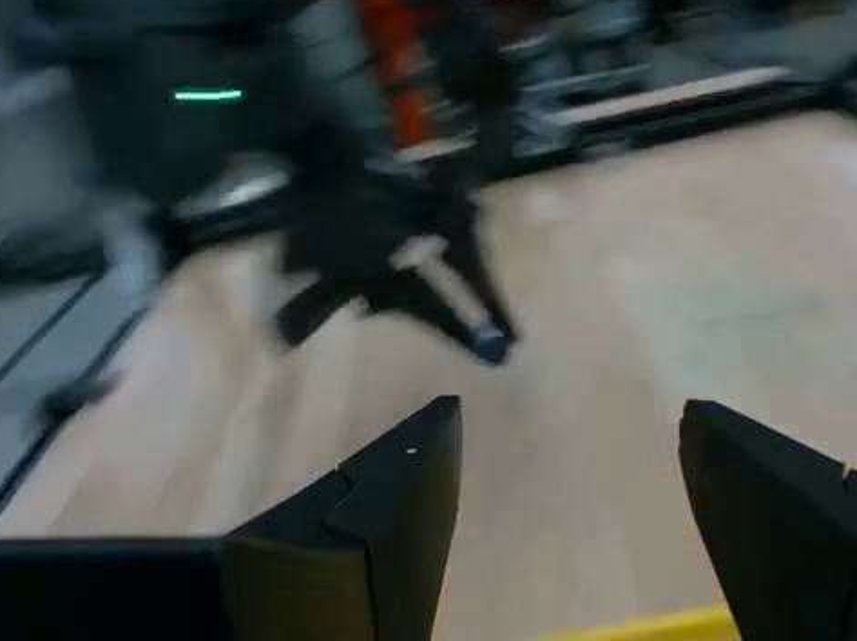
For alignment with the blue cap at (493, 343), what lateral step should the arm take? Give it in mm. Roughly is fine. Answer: left: 22mm
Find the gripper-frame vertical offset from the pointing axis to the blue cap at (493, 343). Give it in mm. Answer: down: 76mm
